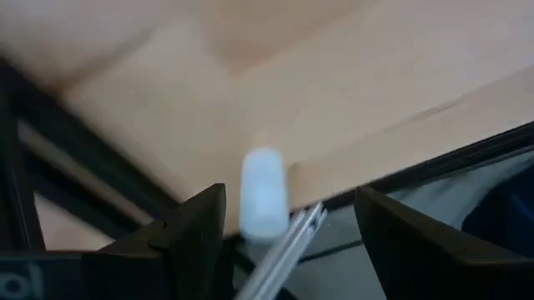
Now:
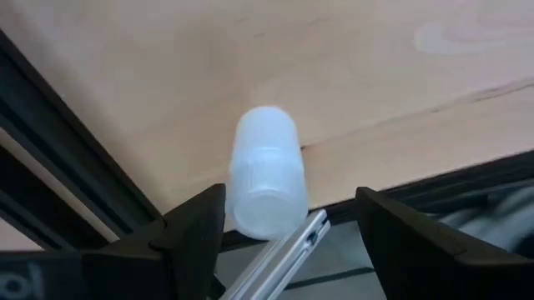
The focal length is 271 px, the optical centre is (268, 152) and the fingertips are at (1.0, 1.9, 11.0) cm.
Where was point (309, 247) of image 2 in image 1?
[312, 231]
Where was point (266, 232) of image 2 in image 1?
[266, 236]
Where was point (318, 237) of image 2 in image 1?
[318, 223]
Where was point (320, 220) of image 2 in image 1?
[319, 210]
